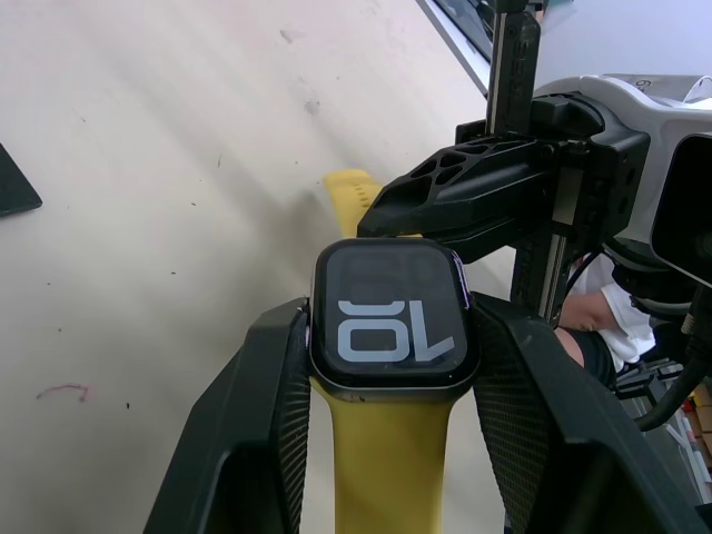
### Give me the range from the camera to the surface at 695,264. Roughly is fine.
0.14 meters

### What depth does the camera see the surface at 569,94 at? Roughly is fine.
0.15 meters

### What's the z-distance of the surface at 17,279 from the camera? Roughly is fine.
0.13 meters

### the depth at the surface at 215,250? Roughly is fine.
0.18 meters

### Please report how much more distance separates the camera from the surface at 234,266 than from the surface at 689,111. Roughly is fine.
0.05 meters

